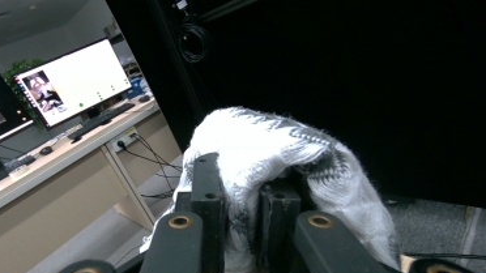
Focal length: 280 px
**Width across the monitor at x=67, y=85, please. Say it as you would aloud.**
three hundred forty-three millimetres

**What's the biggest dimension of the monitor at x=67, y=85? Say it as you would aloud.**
five hundred ninety-six millimetres

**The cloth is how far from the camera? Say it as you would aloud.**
eighty-four millimetres

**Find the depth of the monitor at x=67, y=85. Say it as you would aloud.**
one thousand seven hundred forty-nine millimetres

